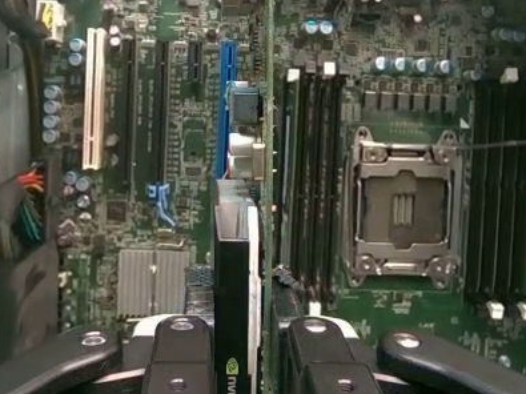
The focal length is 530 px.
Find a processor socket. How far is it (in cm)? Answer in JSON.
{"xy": [404, 188], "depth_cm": 33.3}
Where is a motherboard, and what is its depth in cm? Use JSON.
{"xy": [409, 83], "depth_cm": 33.3}
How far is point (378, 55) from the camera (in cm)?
33.3
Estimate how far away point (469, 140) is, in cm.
33.5
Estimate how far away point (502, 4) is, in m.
0.33
